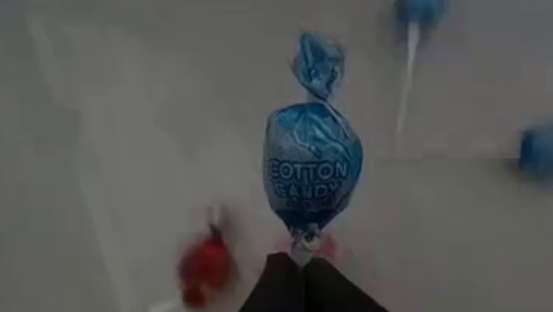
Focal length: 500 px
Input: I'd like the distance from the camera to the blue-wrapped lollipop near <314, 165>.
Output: approximately 97 mm
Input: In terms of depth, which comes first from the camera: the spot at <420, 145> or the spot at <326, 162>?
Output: the spot at <326, 162>
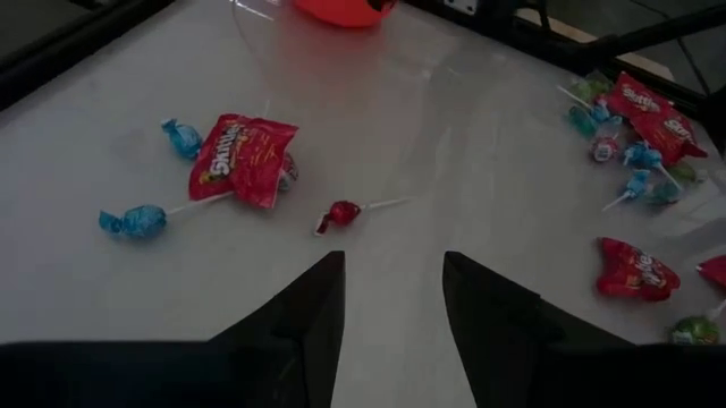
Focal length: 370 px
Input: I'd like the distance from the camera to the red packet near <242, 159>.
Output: approximately 267 mm
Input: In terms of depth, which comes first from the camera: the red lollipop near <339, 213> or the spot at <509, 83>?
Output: the red lollipop near <339, 213>
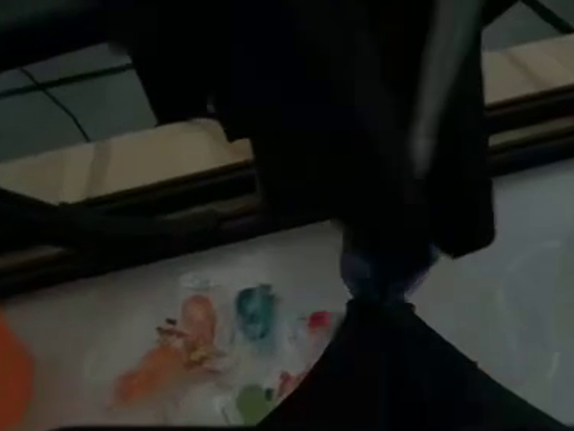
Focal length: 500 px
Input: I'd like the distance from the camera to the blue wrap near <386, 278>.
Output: approximately 98 mm
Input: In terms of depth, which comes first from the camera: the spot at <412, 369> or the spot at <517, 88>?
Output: the spot at <412, 369>
